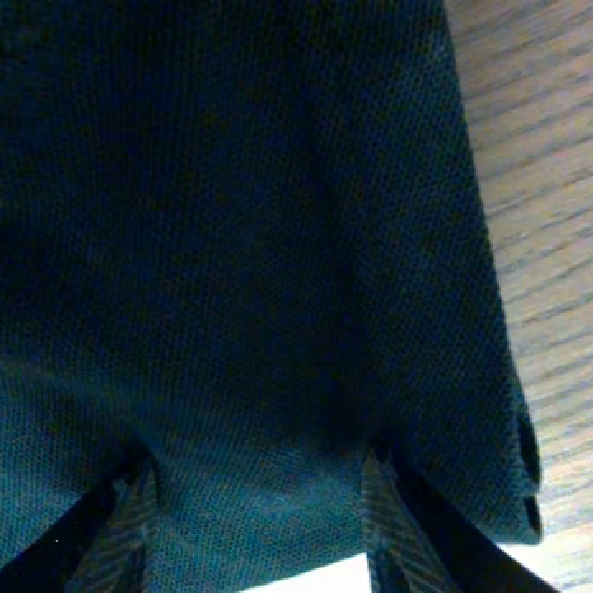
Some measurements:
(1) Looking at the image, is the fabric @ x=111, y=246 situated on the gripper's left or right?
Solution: left
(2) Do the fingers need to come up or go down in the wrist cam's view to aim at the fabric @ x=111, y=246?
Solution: up
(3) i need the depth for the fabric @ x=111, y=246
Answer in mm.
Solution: 78 mm
